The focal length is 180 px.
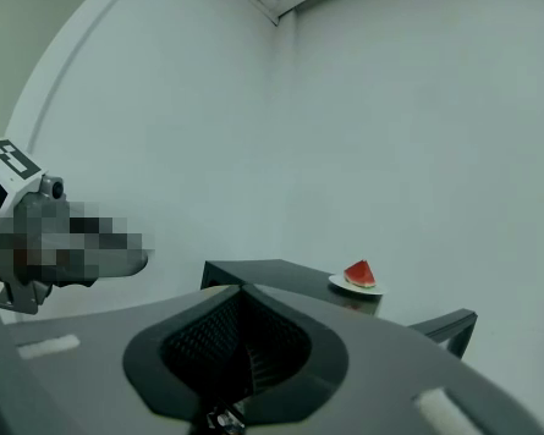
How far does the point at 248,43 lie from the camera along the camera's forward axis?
2.681 ft

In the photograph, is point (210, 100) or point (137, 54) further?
point (210, 100)

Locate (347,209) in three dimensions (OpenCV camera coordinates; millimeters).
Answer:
(302, -28, 723)

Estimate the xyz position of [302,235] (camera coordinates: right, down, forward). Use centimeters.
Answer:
(13.4, 7.8, 81.2)

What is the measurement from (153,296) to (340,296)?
636mm

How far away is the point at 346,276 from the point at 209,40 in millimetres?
1142

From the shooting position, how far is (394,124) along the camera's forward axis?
2.100ft

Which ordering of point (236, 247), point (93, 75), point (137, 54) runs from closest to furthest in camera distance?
point (93, 75)
point (137, 54)
point (236, 247)

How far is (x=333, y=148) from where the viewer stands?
776 millimetres

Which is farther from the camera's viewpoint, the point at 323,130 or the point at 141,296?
the point at 323,130

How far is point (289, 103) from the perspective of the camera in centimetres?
91.0

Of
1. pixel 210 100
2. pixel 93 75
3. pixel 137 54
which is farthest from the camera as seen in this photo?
pixel 210 100

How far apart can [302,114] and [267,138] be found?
228mm

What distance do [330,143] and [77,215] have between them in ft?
2.849

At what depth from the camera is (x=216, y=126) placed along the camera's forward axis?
73.5 centimetres

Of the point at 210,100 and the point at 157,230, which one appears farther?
the point at 210,100

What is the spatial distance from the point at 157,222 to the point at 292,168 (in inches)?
25.23

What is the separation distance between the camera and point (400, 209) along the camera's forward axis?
61.6cm

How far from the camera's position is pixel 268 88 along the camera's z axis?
96.4 centimetres

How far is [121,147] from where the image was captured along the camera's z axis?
0.459 meters

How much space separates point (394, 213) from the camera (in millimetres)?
627

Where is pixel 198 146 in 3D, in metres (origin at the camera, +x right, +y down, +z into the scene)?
(-0.297, -0.293, 0.680)

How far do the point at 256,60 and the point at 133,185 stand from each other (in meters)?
0.984
